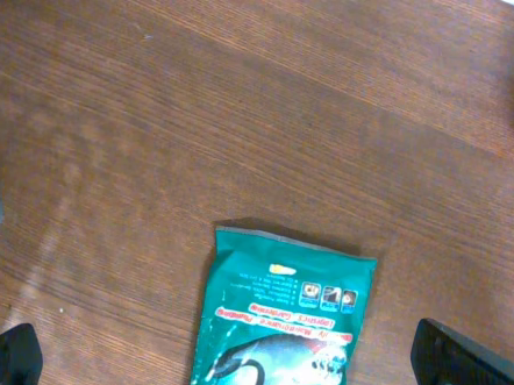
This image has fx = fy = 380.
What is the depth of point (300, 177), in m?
0.346
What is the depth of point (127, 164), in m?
0.339
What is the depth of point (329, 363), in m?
0.310
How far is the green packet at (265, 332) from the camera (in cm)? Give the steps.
Actual span ≈ 12.8 cm
Opposite edges: (201, 320), (352, 349)
Span in pixels = √((352 - 201)² + (349 - 320)²) = 154 px
Depth = focal length × actual span / span in pixels = 380 × 12.8 / 154 = 31.6 cm
